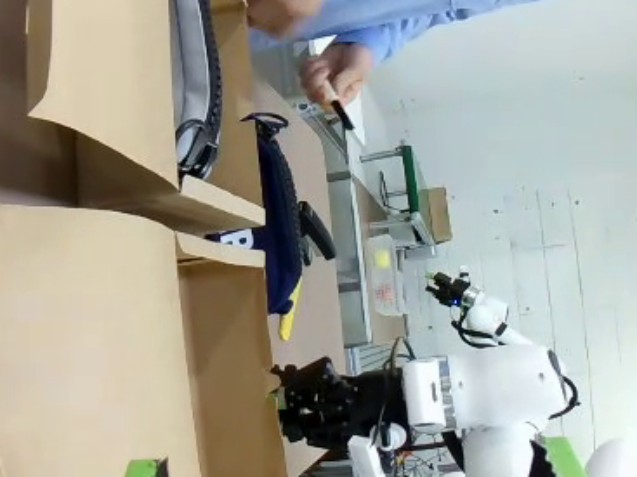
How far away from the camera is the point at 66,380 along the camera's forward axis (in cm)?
27.1

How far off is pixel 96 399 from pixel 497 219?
335.1 cm

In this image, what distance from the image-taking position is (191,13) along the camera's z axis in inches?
18.06

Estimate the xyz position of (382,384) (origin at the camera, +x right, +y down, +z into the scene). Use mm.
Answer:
(71, 161, 682)

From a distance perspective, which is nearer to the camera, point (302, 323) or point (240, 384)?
point (240, 384)

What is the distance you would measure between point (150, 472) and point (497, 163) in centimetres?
356.3

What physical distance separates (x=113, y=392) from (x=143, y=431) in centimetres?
3.4

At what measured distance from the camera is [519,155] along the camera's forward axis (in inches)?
136.35

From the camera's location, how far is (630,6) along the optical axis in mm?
2707

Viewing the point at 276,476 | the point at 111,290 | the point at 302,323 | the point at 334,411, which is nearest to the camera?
the point at 111,290

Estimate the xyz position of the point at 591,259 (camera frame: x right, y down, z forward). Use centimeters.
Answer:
(150.8, 9.2, 327.1)

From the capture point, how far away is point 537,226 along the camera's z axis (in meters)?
3.38

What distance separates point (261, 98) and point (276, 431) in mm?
522

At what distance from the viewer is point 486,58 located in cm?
327.3

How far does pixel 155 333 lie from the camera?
36.1 centimetres

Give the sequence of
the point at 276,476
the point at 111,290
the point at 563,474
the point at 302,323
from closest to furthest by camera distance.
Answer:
the point at 563,474
the point at 111,290
the point at 276,476
the point at 302,323

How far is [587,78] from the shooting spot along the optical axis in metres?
3.35

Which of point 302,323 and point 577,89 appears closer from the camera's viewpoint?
point 302,323

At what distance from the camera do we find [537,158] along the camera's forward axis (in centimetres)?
343.4

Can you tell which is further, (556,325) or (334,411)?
(556,325)

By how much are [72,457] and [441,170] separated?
345.0 cm

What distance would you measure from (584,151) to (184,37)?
10.983 ft

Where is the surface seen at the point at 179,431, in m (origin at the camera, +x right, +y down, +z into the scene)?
(-0.086, 0.118, 0.369)
